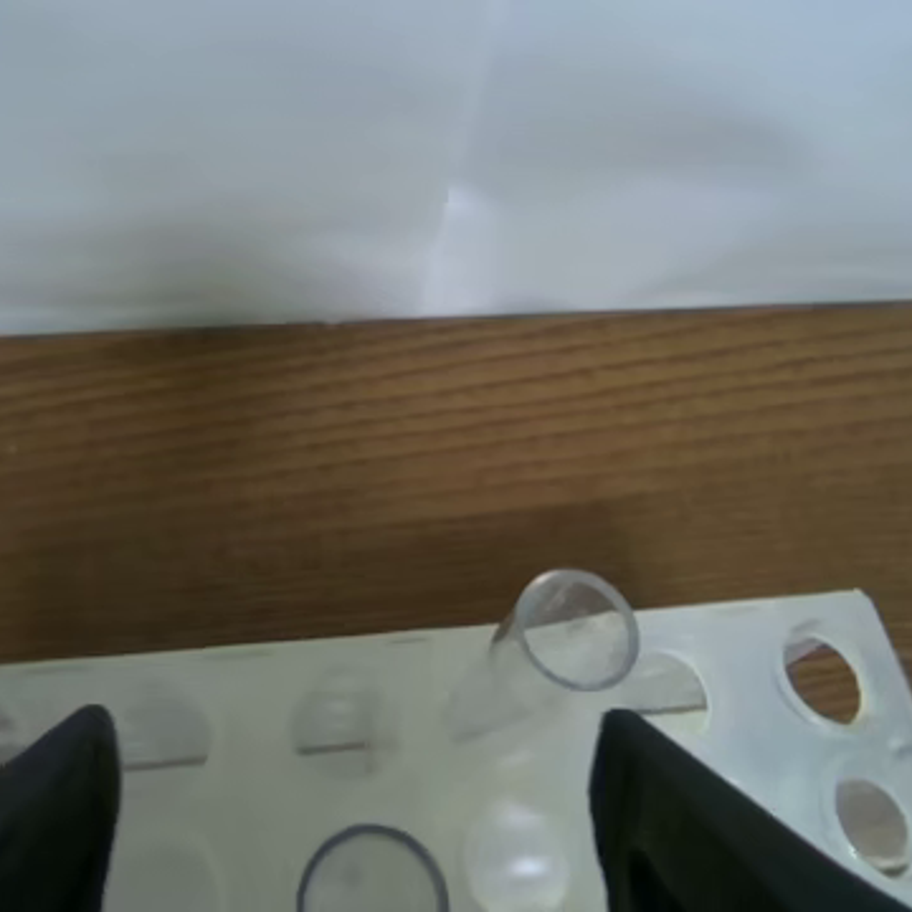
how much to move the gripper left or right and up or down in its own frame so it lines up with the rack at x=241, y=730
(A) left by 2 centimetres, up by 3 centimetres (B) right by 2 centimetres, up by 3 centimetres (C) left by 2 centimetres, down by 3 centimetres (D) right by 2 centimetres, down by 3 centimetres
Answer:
(C) left by 2 centimetres, down by 3 centimetres
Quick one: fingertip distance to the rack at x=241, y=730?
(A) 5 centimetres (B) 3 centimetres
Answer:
(A) 5 centimetres
